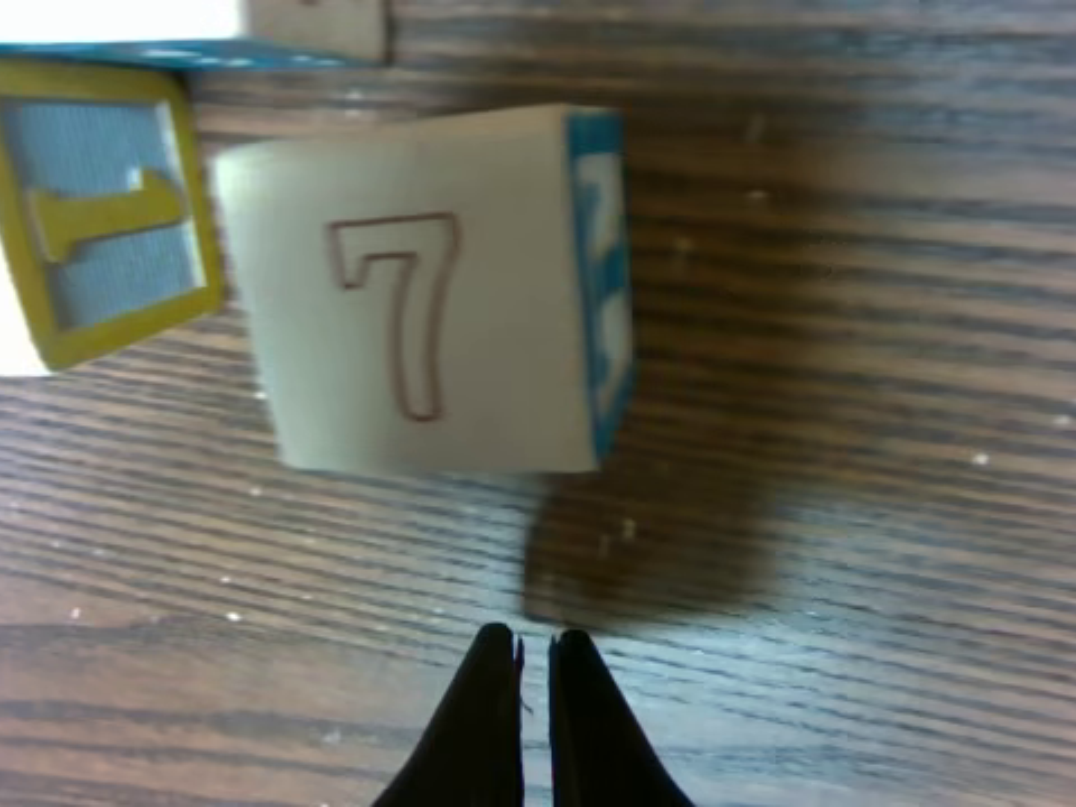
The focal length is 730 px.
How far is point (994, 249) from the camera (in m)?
0.08
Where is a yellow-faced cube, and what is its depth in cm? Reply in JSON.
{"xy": [30, 234], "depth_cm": 7.0}
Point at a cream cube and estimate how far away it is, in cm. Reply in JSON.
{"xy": [429, 245], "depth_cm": 5.8}
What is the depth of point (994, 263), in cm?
7.7
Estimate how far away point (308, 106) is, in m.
0.09
